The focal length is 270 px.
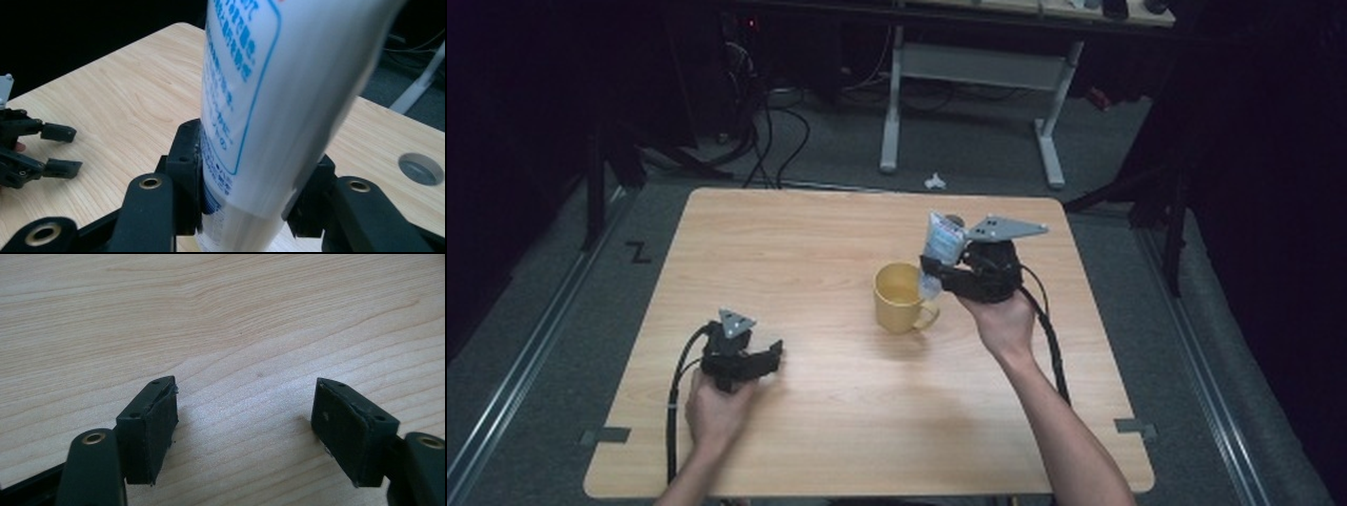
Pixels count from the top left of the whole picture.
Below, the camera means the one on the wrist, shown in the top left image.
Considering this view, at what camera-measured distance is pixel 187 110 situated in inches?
16.30

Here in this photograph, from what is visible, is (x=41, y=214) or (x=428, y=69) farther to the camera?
(x=428, y=69)

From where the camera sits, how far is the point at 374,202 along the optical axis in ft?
0.214

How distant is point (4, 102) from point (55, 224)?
28.9 cm

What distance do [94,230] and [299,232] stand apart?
5.9cm

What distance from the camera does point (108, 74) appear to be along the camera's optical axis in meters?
0.492

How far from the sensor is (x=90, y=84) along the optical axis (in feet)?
1.540

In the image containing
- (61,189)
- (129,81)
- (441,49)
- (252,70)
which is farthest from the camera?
(441,49)

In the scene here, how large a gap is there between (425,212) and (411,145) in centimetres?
10.1

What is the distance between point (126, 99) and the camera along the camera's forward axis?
0.437 m

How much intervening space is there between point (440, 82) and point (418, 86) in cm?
20.3

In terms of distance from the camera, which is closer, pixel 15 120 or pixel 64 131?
pixel 15 120

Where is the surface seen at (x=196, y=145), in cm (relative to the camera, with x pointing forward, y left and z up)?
(8.5, 0.8, -0.7)

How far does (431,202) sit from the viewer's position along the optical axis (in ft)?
0.974

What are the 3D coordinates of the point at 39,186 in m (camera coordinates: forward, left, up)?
(0.325, 0.230, -0.076)

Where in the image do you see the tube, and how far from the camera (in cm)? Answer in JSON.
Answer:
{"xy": [264, 102], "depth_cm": 4.9}

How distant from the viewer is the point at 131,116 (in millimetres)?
409

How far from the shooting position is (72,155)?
36.0 cm
